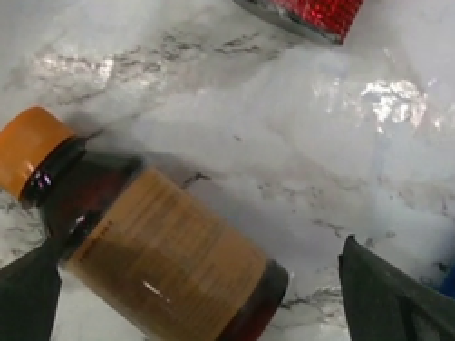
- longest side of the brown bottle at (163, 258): 9.9 centimetres
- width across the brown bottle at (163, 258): 4.0 centimetres
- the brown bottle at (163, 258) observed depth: 15.7 centimetres
